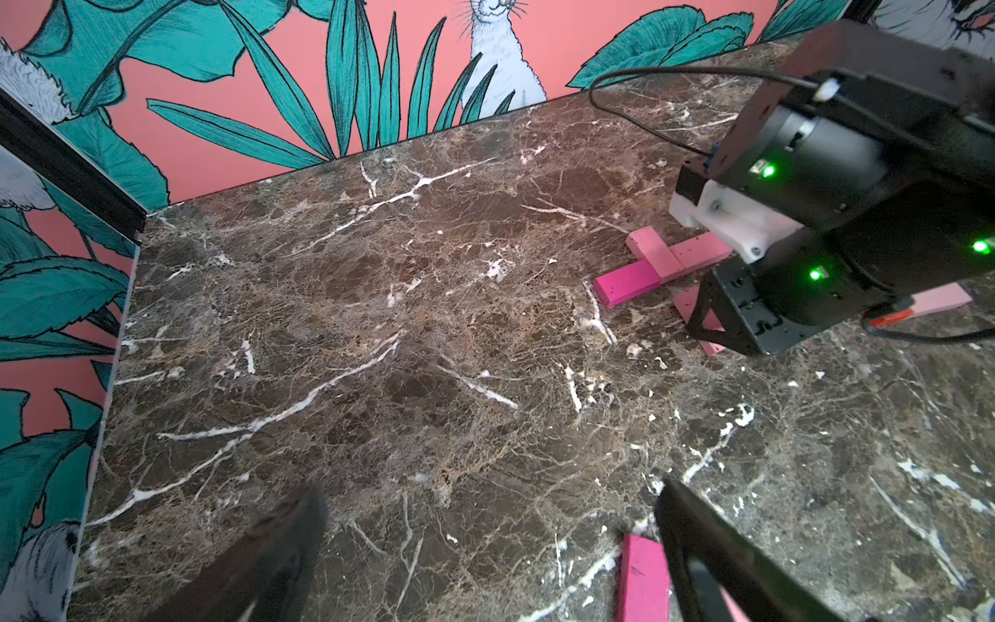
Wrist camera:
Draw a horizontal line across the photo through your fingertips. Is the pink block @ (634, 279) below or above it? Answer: above
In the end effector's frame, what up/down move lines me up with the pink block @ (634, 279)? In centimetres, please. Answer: down 5.4 cm
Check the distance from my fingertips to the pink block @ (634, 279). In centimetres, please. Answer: 30.8 cm
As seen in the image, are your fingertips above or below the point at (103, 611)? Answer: above
